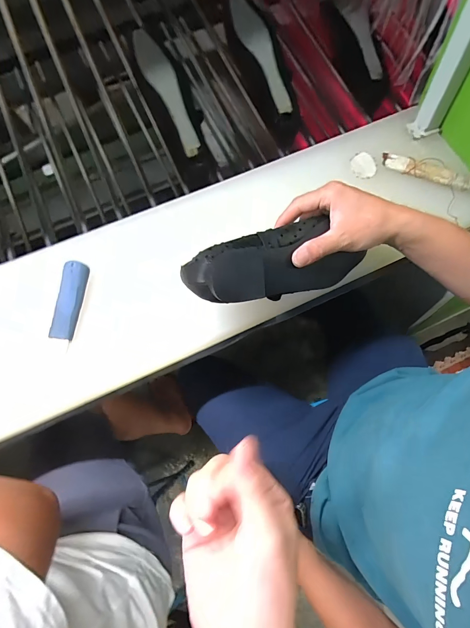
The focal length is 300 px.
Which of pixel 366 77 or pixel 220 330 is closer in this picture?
pixel 220 330

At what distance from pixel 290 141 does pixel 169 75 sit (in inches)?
9.30

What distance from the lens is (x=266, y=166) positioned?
545mm

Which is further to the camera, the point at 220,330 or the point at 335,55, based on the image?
the point at 335,55

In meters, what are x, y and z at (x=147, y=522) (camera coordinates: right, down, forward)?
(-0.149, 0.376, 0.508)

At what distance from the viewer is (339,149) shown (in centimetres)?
53.5

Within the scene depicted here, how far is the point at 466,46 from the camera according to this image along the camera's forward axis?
0.439 metres

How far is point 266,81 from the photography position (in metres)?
0.635

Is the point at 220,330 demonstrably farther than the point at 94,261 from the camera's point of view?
No

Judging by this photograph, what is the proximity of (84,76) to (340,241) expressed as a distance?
0.964m

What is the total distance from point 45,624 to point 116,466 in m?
0.353

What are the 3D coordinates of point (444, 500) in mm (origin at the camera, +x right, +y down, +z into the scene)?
(160, 142, 187)

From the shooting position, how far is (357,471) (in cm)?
33.3

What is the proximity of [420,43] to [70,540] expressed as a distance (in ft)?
3.196

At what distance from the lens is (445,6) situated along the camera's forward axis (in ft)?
1.610

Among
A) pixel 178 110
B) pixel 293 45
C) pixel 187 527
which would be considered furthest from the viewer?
pixel 293 45

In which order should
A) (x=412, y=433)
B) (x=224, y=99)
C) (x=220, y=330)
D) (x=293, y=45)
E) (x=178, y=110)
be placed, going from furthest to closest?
1. (x=224, y=99)
2. (x=293, y=45)
3. (x=178, y=110)
4. (x=220, y=330)
5. (x=412, y=433)

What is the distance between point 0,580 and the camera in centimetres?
23.9

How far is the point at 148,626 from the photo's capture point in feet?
1.231

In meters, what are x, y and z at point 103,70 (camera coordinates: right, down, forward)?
(-0.343, -0.660, 1.069)

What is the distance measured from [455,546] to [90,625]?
411 mm

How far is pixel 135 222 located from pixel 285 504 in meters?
0.475

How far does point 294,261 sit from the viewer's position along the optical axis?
0.359m
